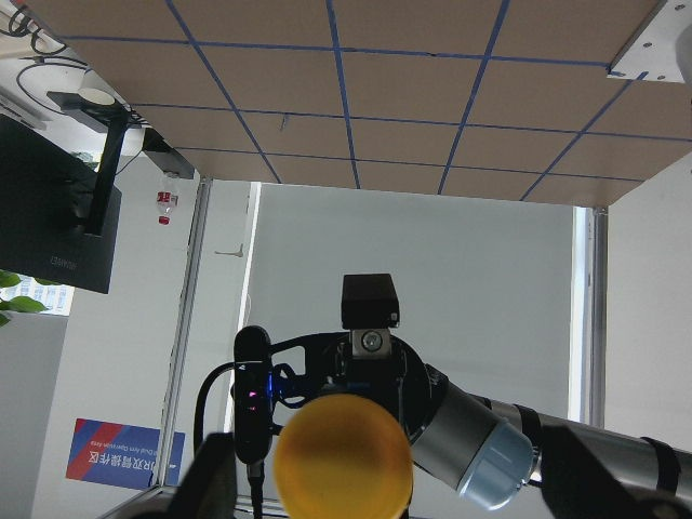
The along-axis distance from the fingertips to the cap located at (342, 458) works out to 0.6 in.
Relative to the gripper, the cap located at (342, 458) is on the left.
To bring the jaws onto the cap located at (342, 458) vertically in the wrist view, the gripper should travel 0.5 in down.
